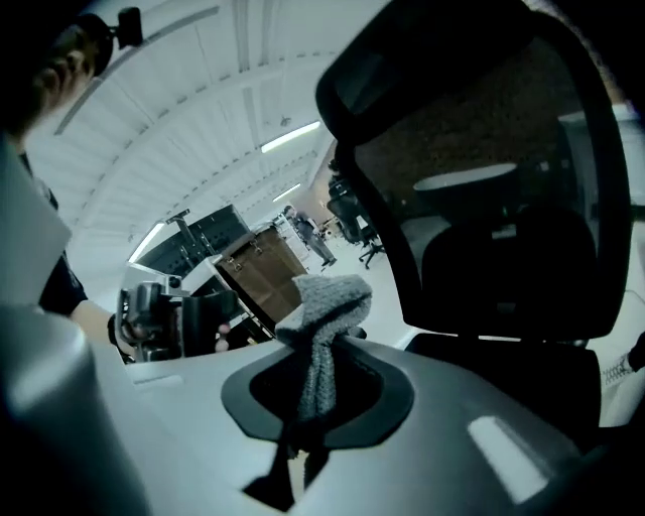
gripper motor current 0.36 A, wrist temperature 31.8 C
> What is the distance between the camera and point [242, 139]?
approx. 202.6 cm
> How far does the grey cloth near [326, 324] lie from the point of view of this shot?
approx. 9.4 cm
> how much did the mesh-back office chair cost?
can't tell from the photo
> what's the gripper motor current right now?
0.36 A
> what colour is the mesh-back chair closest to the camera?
black
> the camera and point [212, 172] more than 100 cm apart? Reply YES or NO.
YES
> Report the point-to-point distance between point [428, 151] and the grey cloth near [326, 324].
approx. 28.5 cm
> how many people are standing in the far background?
There is one person standing back there.
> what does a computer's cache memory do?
It keeps frequently used data close to the processor so it can be reached faster.
